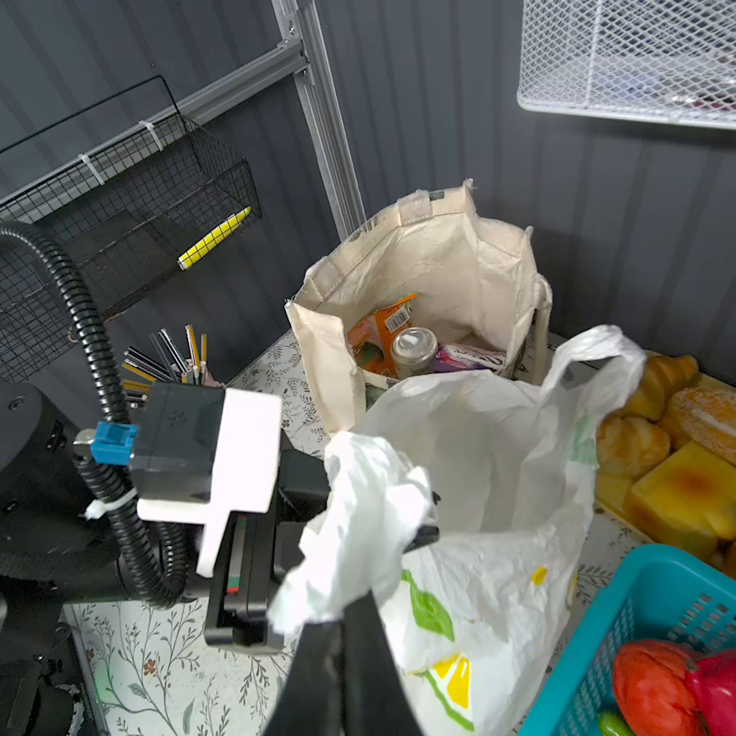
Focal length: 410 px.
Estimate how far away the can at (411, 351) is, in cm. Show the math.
True span ≈ 5.3 cm
Edge pixels: (392, 356), (437, 345)
Span in the image = √((437 - 392)² + (356 - 345)²) = 46 px
Depth = focal length · true span / span in the image = 410 · 5.3 / 46 = 47.2 cm
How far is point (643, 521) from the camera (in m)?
0.42
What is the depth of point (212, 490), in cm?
13.0
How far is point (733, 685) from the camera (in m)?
0.27
